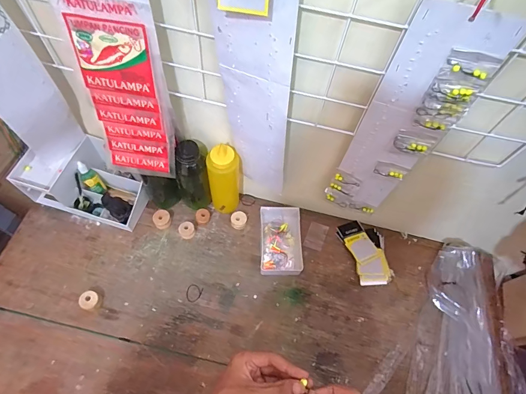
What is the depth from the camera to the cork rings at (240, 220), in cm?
72.4
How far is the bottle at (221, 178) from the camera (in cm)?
66.3
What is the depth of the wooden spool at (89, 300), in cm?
62.9
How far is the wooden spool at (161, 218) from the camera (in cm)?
71.1
